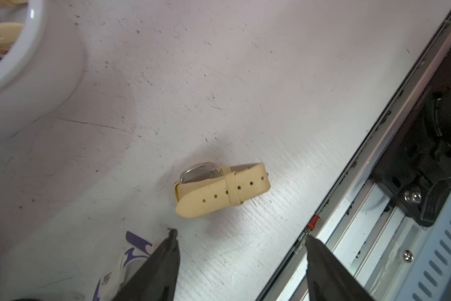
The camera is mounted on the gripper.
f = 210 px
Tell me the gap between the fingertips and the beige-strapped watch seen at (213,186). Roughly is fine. Roughly 0.03 metres
